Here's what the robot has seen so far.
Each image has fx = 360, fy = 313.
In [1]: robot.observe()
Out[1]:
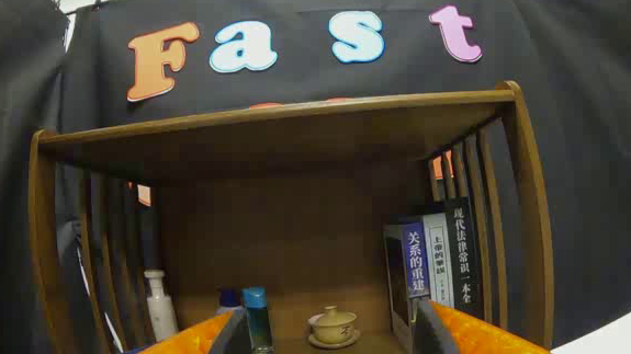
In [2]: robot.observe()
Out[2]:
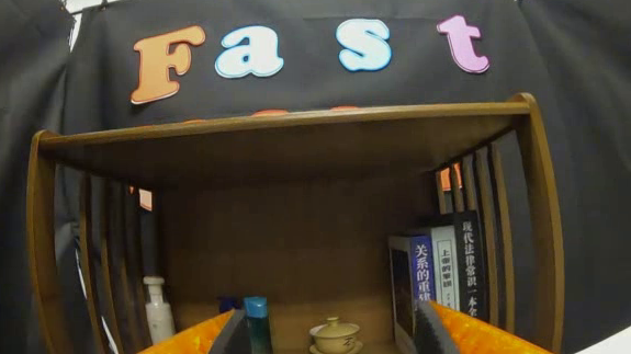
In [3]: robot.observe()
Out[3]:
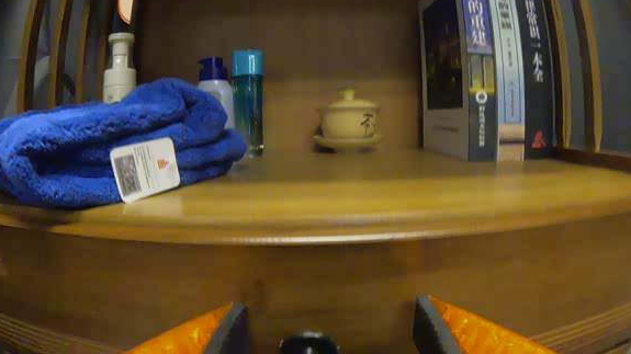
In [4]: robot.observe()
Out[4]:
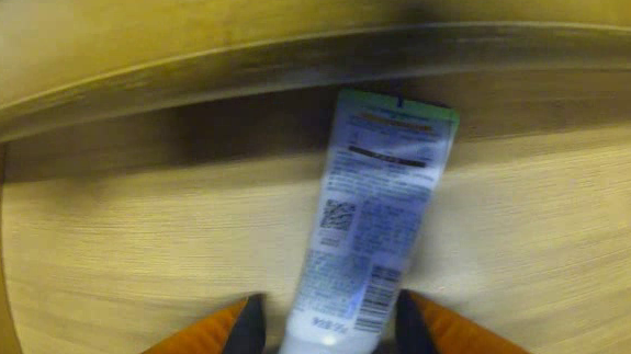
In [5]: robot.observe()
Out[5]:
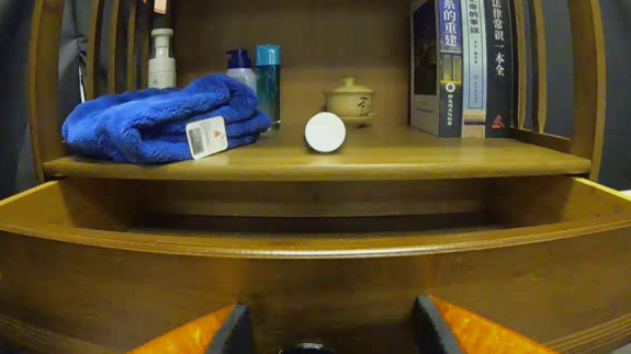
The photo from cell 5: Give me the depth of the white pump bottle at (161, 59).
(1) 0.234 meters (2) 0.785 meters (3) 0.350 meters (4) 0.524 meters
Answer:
4
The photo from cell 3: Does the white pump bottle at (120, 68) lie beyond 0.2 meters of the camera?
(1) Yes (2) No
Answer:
1
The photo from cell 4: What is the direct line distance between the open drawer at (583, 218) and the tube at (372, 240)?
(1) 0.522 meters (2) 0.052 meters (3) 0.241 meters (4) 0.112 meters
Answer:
4
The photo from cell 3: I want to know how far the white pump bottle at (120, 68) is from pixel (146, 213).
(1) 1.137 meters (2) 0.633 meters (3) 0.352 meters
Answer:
3
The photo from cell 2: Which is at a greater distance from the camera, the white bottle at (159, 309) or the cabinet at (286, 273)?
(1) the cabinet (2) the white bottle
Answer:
1
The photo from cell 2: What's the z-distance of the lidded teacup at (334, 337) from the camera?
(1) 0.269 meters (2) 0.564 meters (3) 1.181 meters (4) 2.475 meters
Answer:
2
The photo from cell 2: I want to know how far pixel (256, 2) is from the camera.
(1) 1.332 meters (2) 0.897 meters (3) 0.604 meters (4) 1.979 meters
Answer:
1
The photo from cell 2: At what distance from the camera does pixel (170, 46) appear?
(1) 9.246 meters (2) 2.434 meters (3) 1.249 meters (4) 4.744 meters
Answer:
3
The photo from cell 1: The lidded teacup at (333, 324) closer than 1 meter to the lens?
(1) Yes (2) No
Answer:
1
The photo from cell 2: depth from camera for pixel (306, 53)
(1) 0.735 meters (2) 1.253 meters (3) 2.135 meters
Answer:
2
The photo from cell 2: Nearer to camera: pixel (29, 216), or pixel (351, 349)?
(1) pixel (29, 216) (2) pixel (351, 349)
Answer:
1
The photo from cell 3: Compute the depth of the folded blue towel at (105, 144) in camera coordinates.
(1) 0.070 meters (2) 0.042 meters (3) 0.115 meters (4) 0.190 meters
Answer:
4
